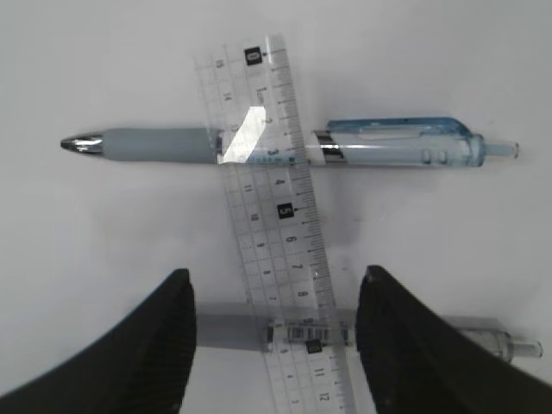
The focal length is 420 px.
Give me the range from the camera to the blue pen at pixel 185,146. In millimetres, please. No need to be exact.

Roughly 140 millimeters.

Give me the range from the camera to the ruler at pixel 280,223. In millimetres, please. No need to be exact.

Roughly 148 millimeters.

Give me the range from the camera to the grey pen at pixel 249,332. In millimetres, please. No need to be exact.

Roughly 153 millimeters.

